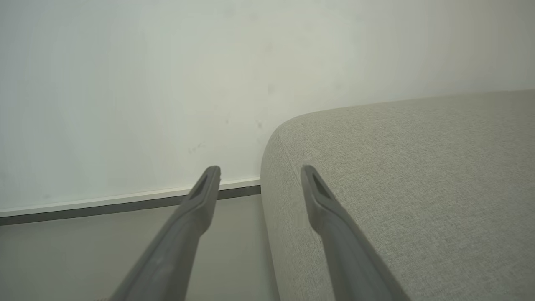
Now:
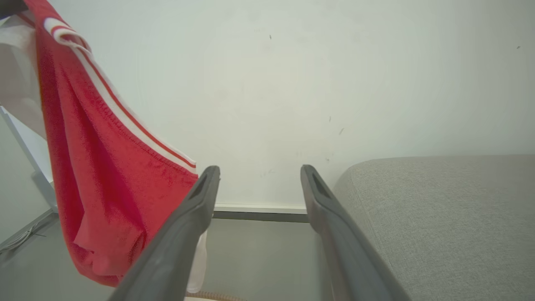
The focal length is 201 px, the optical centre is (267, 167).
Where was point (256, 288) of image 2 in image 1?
[193, 277]
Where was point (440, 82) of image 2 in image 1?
[362, 30]
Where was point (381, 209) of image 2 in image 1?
[308, 160]
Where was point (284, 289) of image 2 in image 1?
[225, 271]
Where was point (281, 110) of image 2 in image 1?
[194, 65]
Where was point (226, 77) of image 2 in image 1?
[113, 21]
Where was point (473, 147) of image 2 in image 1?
[393, 99]
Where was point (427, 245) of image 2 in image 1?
[357, 190]
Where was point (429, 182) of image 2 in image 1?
[356, 127]
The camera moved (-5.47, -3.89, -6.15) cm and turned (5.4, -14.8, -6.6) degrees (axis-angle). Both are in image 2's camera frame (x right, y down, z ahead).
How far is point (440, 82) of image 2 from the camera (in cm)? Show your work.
Match in image 1: (362, 30)
Lens distortion: too large to triangulate
Depth ≈ 45.7 cm
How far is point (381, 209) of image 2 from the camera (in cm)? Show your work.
Match in image 1: (308, 160)
Lens distortion: small
With the camera's turn undone = (308, 160) rotated by (-5.4, 14.8, 6.6) degrees = (366, 188)
Parallax in y = 188 - 209 = -21 px
Pixels from centre = 188 - 167 = 21 px
Depth = (focal length × move down - pixels from centre × move ahead) / parallax = (201 × (-3.89) - 21 × (-6.15)) / (-21) = (-781.89 - (-129.15)) / (-21) = -652.74 / (-21) = 31.1 cm
